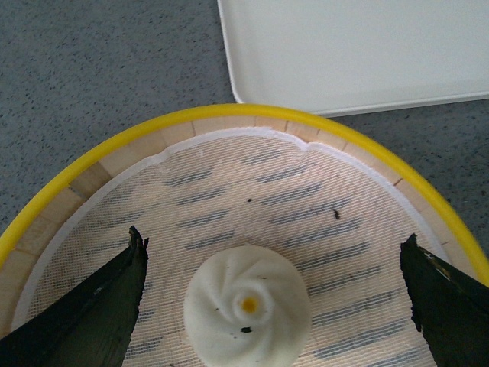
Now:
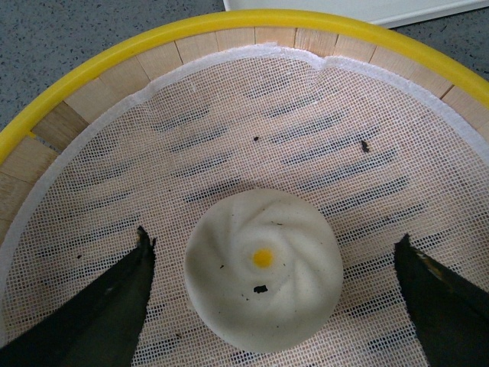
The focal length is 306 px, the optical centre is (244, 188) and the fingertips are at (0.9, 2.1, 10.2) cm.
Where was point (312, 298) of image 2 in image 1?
[286, 340]
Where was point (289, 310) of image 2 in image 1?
[267, 349]
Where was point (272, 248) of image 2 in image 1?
[257, 297]
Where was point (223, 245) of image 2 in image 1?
[219, 292]
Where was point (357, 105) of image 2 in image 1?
[333, 180]
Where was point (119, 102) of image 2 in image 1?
[139, 162]
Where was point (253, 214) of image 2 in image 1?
[244, 268]
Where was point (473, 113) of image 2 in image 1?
[416, 200]
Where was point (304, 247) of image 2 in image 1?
[282, 298]
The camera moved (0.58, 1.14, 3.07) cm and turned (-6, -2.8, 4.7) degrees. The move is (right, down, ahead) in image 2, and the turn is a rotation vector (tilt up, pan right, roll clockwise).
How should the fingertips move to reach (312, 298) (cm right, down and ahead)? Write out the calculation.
Same point in image 1: (286, 340)
Lens distortion: small
Corrected for the turn = (286, 340) rotated by (6, 2.8, -4.7) degrees = (310, 299)
Disparity in x = 310 - 312 = -2 px, too small to triangulate
Depth by eye ~ 9.6 cm
Right of the camera = (x - centre x) * depth / focal length = (312 - 244) * 9.6 / 306 = 2.1 cm
Down from the camera = (y - centre y) * depth / focal length = (298 - 188) * 9.6 / 306 = 3.5 cm
Offset = (right, down, depth) - fingertips = (2.1, 3.5, 9.6) - (0.9, 2.1, 10.2) = (1.2, 1.4, -0.6) cm
Would the fingertips close on that exact spot? yes
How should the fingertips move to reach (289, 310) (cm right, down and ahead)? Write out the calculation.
Same point in image 1: (267, 349)
Lens distortion: small
Corrected for the turn = (267, 349) rotated by (6, 2.8, -4.7) degrees = (292, 308)
Disparity in x = 292 - 289 = 3 px, too small to triangulate
Depth by eye ~ 9.2 cm
Right of the camera = (x - centre x) * depth / focal length = (289 - 244) * 9.2 / 306 = 1.4 cm
Down from the camera = (y - centre y) * depth / focal length = (310 - 188) * 9.2 / 306 = 3.7 cm
Offset = (right, down, depth) - fingertips = (1.4, 3.7, 9.2) - (0.9, 2.1, 10.2) = (0.5, 1.6, -1.0) cm
Would the fingertips close on that exact spot? yes
